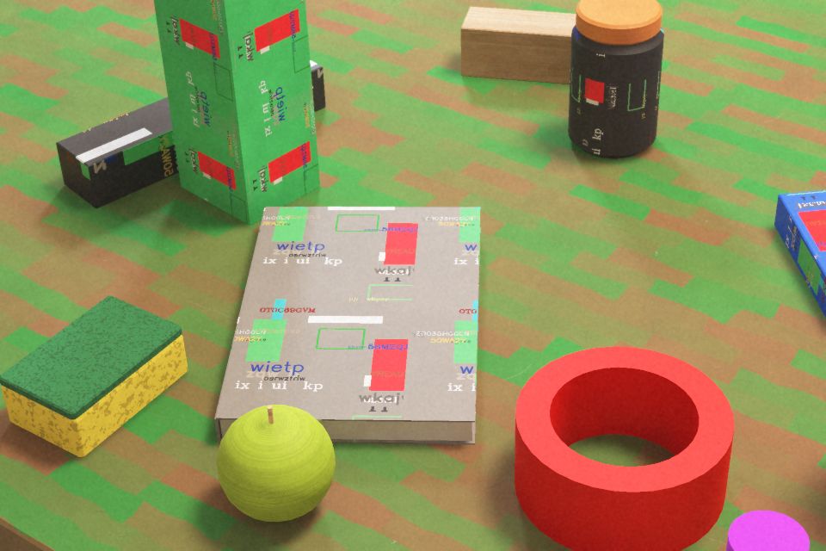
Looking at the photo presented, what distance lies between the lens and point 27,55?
120.0cm

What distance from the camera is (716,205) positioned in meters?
0.994

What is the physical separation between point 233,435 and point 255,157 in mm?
270

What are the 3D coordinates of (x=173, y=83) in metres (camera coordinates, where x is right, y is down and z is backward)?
(-0.158, -0.127, -0.977)

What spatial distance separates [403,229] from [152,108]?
223mm

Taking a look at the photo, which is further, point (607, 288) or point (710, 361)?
point (607, 288)

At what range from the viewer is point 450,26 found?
121.8 cm

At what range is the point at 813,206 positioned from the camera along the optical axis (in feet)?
3.100

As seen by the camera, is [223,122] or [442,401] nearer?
[442,401]

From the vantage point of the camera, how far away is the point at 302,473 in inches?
29.09

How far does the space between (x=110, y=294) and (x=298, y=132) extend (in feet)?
0.546

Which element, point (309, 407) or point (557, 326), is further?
point (557, 326)

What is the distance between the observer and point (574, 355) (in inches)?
31.37

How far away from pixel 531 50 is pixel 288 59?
0.241 metres

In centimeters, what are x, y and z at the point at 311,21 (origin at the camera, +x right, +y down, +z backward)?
(-8.4, -21.1, -123.2)

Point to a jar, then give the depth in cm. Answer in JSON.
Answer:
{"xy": [615, 77], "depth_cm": 100.0}

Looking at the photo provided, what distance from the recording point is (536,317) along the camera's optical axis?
902 mm

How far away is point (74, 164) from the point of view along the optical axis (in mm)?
1010
